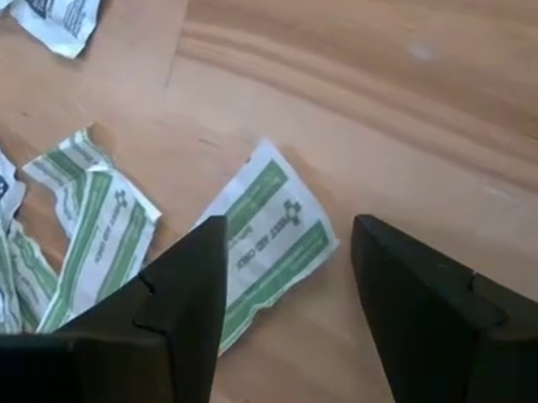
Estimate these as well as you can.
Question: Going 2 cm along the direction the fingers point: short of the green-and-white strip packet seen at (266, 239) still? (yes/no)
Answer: no

